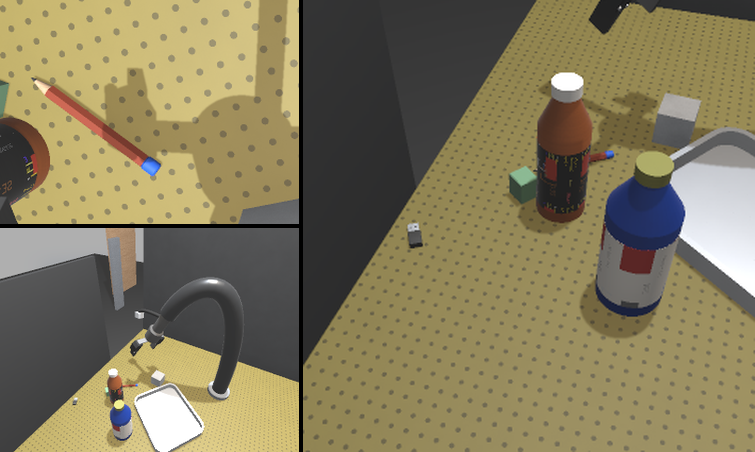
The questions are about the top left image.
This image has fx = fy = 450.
Please tell me the depth of the surface at 103,175 as seen from the camera.
(1) 0.511 m
(2) 0.311 m
Answer: 2
What depth does the camera see the pencil at 99,127 at?
(1) 0.086 m
(2) 0.293 m
(3) 0.158 m
Answer: 2
How far away from the viewer does the surface at 79,167 sit?
(1) 0.316 m
(2) 0.173 m
(3) 0.095 m
Answer: 1
